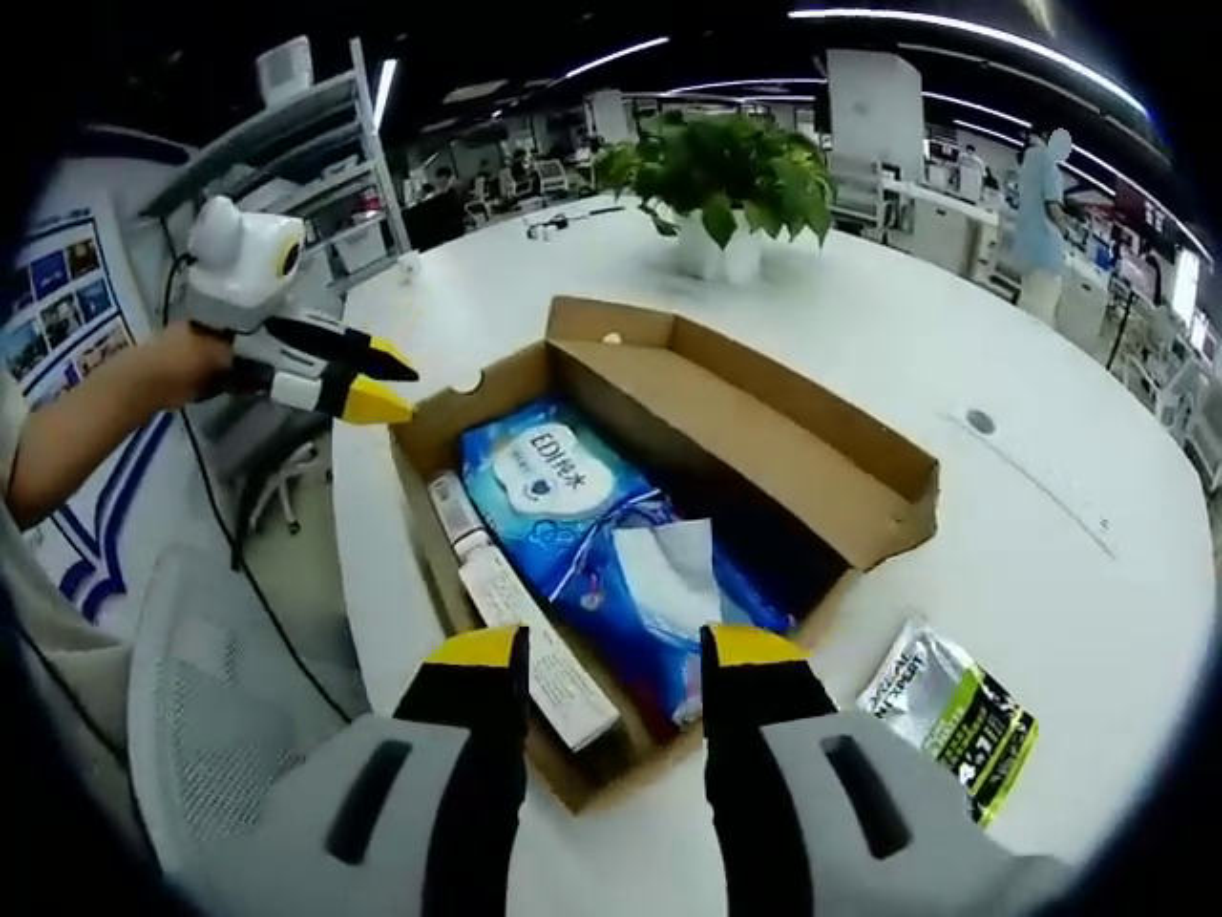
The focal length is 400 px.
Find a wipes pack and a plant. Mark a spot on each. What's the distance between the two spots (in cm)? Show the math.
Wipes pack: at (634, 574), depth ≈ 19.8 cm
Plant: at (711, 163), depth ≈ 42.5 cm
Offset in the image plane ≈ 46.2 cm
Depth offset = 42.5 − 19.8 = 22.7 cm
Distance = √(offset in the image plane² + depth offset²) = √(46.2² + 22.7²) = 51.5 cm
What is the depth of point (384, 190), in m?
1.414
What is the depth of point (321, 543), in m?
1.309
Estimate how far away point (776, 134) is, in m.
0.405
